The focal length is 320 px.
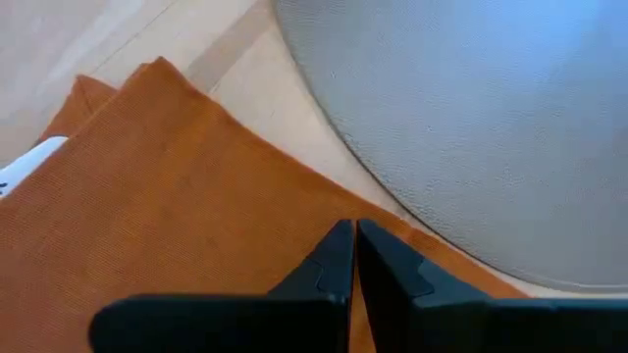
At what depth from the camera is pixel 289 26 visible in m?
0.143

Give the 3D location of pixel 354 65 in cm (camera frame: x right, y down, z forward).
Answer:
(1.8, -5.4, 14.8)

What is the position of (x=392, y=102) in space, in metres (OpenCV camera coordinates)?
(0.036, -0.037, 0.150)

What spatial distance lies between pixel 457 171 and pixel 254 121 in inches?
3.85

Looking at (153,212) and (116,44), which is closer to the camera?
(153,212)

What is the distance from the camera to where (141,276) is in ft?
0.327

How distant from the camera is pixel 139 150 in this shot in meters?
0.105

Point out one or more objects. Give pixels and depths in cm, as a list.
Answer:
- napkin [168,205]: 10.4 cm

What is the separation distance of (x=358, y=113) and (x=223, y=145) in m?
0.063

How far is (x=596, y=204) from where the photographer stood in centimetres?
17.1

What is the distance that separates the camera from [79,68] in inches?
4.69

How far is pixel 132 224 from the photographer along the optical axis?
10.0 cm

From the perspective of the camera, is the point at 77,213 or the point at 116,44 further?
the point at 116,44

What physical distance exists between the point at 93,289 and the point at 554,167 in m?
0.213

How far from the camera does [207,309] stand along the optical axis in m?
0.034

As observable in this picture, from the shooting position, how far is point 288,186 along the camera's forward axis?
0.119m

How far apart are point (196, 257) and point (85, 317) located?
0.036 m

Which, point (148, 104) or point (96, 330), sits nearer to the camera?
point (96, 330)
